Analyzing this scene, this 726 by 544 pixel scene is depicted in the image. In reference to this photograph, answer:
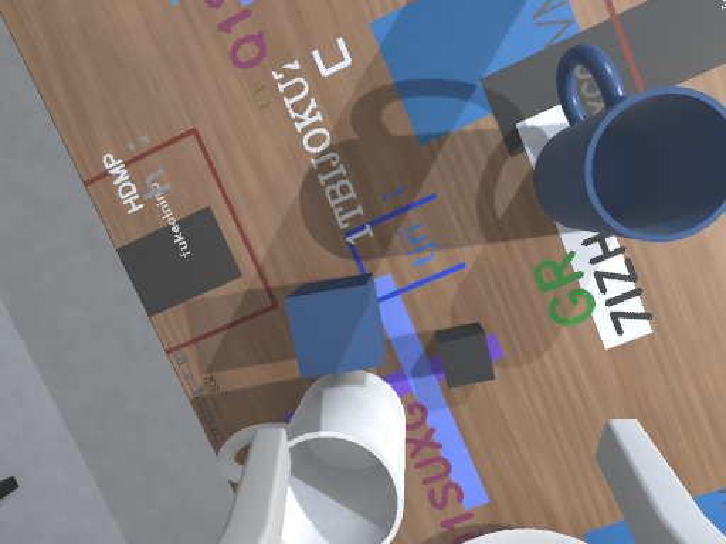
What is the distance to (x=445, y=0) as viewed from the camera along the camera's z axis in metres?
0.315

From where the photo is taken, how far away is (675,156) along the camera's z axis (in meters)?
0.274

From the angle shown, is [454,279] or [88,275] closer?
[454,279]

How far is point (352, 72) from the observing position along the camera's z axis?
1.071 ft

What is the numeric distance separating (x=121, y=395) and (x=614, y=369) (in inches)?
51.21

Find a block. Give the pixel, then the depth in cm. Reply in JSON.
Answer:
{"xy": [336, 326], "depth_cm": 29.9}

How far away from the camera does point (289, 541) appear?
272 mm

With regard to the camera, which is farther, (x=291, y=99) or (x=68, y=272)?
(x=68, y=272)

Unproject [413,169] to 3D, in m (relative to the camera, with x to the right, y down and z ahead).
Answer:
(0.033, -0.068, 0.331)

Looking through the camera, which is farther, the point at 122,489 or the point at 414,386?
the point at 122,489

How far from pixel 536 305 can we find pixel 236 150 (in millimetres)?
228

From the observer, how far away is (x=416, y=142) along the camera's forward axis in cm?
32.9

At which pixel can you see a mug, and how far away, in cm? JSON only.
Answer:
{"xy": [338, 469], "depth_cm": 35.9}

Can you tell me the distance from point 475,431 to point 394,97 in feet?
0.768

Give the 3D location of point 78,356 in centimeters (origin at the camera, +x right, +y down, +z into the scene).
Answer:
(-74.6, 22.2, 132.0)

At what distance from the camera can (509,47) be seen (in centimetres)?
31.6

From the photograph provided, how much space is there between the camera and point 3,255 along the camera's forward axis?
1.300 meters

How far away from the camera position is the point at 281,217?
1.129 ft

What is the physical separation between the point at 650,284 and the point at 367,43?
0.789 feet

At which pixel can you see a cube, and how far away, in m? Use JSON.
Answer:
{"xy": [464, 354], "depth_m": 0.314}
